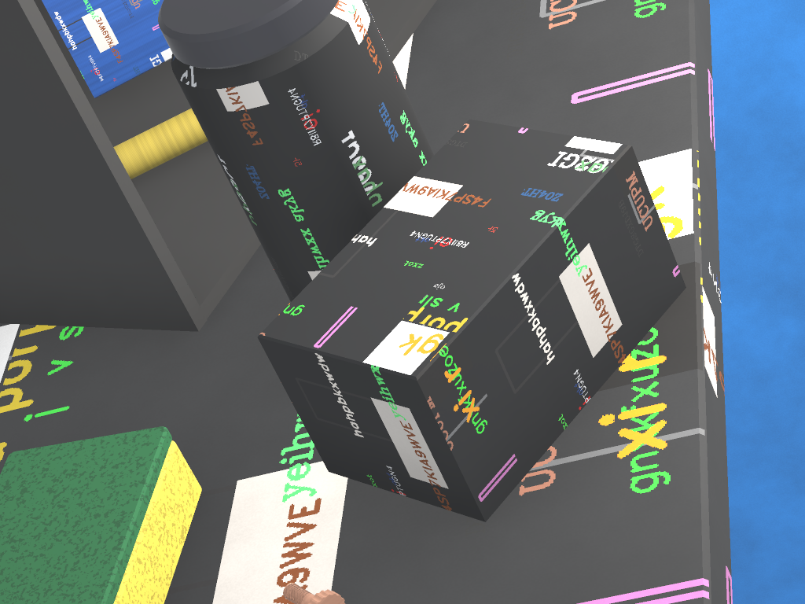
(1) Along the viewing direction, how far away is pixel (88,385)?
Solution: 935 mm.
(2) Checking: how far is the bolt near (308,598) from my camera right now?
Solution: 771 mm.
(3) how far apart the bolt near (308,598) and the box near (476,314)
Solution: 109 mm.
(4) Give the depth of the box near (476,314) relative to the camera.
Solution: 761 mm.
